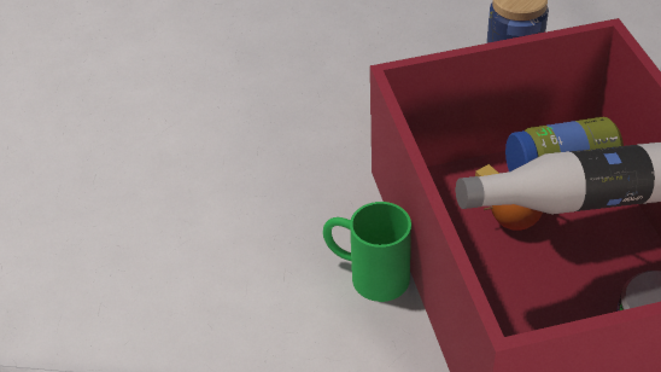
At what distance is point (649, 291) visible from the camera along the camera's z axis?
3.300ft

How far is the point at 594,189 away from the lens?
36.64 inches

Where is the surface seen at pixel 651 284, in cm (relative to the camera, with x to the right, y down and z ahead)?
(33.8, 10.3, 101.2)

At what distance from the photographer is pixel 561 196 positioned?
0.924 m

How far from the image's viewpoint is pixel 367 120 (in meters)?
1.271

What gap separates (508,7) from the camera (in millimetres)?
1191

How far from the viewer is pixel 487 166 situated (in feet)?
3.829

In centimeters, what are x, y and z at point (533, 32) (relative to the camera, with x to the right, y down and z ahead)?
(25.5, -19.3, 120.5)

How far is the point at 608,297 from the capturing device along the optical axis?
1.046 m

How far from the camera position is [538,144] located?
0.998 meters

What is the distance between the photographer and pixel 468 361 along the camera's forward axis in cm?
90.4

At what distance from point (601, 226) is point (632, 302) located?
0.465ft

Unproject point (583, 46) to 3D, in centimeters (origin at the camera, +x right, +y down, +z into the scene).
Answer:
(29.4, -16.2, 112.1)
